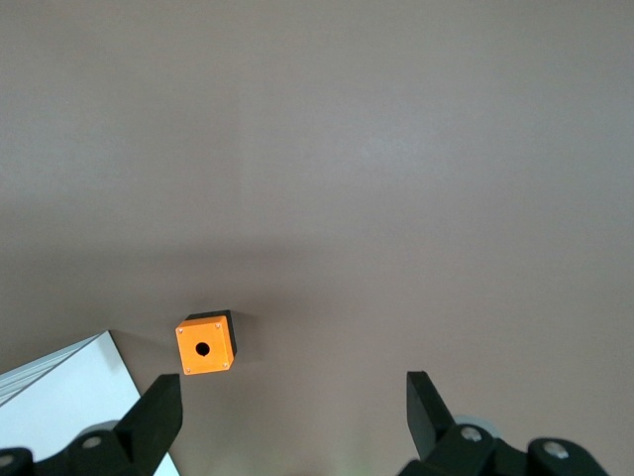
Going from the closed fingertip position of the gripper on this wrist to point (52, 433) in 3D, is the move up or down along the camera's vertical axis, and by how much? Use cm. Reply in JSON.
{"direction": "down", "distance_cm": 17.6}

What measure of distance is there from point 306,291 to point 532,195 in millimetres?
401

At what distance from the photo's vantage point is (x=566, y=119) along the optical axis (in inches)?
23.74

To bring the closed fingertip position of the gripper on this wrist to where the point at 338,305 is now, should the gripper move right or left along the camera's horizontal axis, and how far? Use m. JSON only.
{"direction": "right", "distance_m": 0.043}

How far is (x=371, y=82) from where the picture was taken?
59.5cm

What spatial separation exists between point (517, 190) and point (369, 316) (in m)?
0.319

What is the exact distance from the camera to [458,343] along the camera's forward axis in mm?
656

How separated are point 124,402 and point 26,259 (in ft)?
0.947

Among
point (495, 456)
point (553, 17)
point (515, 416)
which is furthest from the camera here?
point (515, 416)

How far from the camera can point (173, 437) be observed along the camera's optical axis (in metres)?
0.142

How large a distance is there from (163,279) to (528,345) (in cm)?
63.2

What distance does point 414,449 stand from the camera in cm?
68.5

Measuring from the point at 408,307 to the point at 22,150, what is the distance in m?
0.679

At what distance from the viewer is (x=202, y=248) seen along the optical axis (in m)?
0.632

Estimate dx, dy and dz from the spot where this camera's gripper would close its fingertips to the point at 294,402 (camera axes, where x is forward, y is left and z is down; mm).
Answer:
(507, 32, 225)

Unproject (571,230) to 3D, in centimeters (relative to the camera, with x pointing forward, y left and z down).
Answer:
(62.8, -41.6, -1.5)

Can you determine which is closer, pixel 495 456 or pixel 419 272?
pixel 495 456

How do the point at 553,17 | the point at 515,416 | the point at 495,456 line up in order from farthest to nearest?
the point at 515,416, the point at 553,17, the point at 495,456

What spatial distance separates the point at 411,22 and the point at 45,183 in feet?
2.083

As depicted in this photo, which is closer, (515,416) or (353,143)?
(353,143)

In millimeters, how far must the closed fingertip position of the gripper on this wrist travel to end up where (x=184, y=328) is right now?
470

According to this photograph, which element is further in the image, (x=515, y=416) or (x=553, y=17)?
(x=515, y=416)

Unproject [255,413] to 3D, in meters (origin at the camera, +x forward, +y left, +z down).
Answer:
(0.674, 0.113, 0.306)

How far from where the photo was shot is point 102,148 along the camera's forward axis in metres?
0.609

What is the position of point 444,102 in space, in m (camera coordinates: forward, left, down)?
(0.599, -0.196, -0.215)

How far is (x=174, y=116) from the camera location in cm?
60.2

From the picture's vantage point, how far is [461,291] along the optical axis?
0.643 metres
